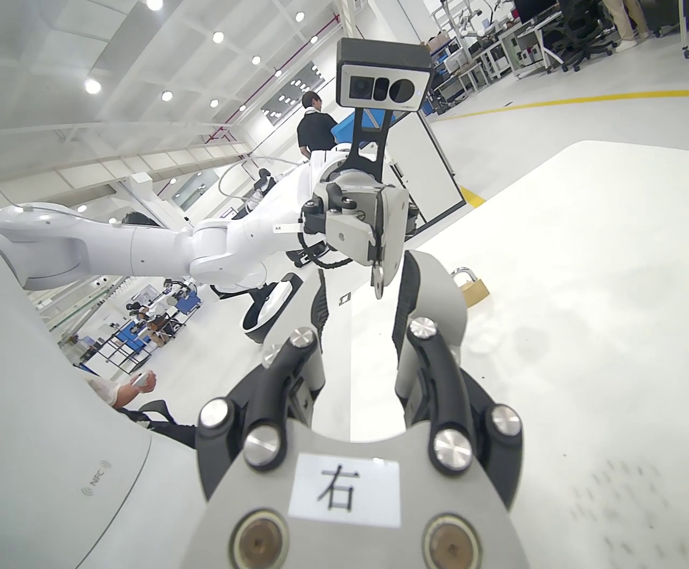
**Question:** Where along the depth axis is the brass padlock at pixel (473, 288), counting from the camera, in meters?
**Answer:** About 0.362m.

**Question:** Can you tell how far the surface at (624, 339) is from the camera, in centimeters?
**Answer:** About 21.6cm.

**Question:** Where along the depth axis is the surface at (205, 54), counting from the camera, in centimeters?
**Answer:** About 393.8cm.

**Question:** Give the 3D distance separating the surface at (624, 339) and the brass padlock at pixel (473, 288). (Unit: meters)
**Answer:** About 0.167m.

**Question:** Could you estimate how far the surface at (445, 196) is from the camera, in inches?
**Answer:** About 85.5in.

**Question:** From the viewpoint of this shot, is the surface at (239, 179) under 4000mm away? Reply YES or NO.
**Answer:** NO.

